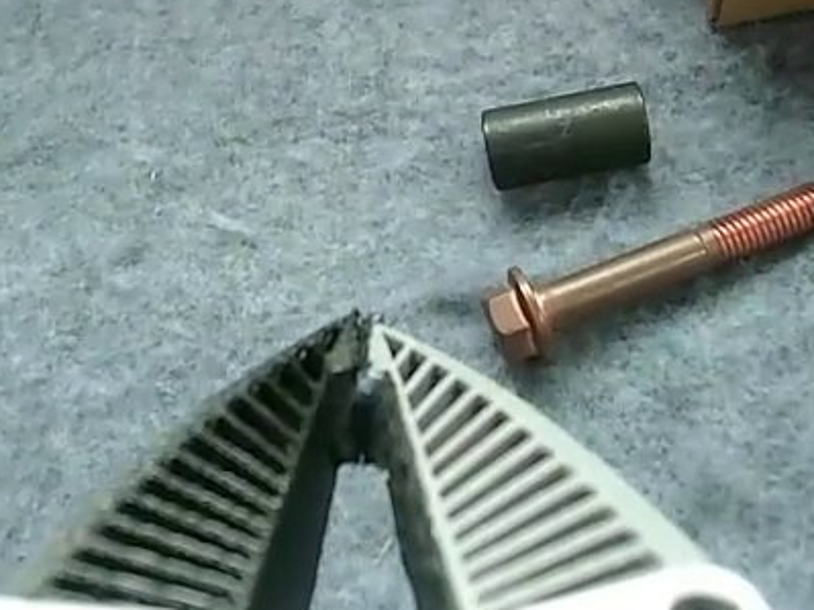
**Teleop here, how wide is the sleeve so I can set the jaws? Report lengths in mm. A rough figure will do.**
Around 18 mm.

**Work out how long the sleeve is. Report lengths in mm. A rough figure will do.**
Around 34 mm.

**I'm wondering how far the bolt @ (x=670, y=264) is from the sleeve @ (x=566, y=135). Report lengths in mm. A rough figure will do.**
Around 34 mm.

